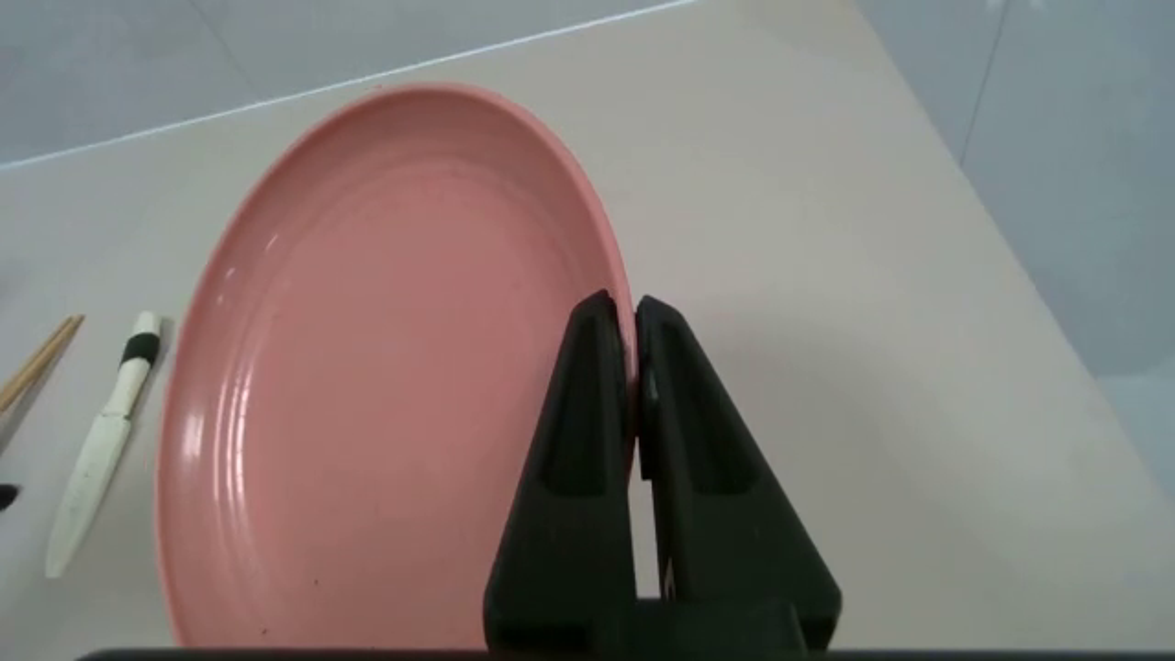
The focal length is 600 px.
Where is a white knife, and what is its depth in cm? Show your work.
Location: (103, 443)
Edge pixels: (50, 578), (155, 315)
Apparent size = sqrt((155 - 50)**2 + (578 - 315)**2) = 283 px
True size ~ 18.4 cm
Depth = focal length * true size / apparent size = 600 * 18.4 / 283 = 39.0 cm
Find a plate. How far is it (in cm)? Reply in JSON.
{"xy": [414, 254], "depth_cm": 16.7}
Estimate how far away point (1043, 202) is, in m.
0.743
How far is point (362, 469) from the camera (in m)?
0.163
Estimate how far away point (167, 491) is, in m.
0.175
